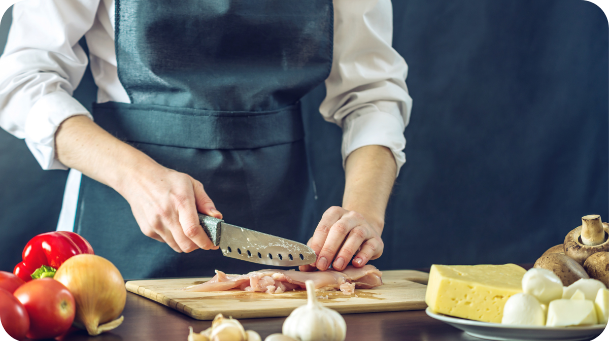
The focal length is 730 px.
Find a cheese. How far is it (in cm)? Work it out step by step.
Location: (472, 290)
Endpoints: (425, 293), (521, 286)
Size in pixels = √((521 - 425)² + (293 - 286)²) = 96 px
Physical size ≈ 10.2 cm
Depth = focal length × physical size / size in pixels = 730 × 10.2 / 96 = 77.6 cm
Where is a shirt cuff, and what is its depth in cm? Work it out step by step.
Location: (49, 125)
Endpoints: (37, 161), (63, 91)
Size in pixels = √((63 - 37)² + (161 - 91)²) = 75 px
Physical size ≈ 11.4 cm
Depth = focal length × physical size / size in pixels = 730 × 11.4 / 75 = 111.0 cm
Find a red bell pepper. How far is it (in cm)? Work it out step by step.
Location: (49, 253)
Endpoints: (12, 271), (84, 238)
Size in pixels = √((84 - 12)² + (271 - 238)²) = 79 px
Physical size ≈ 10.1 cm
Depth = focal length × physical size / size in pixels = 730 × 10.1 / 79 = 93.3 cm
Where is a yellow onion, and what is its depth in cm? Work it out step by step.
Location: (94, 292)
Endpoints: (78, 254), (110, 329)
Size in pixels = √((110 - 78)² + (329 - 254)²) = 82 px
Physical size ≈ 8.2 cm
Depth = focal length × physical size / size in pixels = 730 × 8.2 / 82 = 73.0 cm
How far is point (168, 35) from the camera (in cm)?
118.4
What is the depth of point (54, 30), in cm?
117.8
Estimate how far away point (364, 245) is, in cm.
107.9
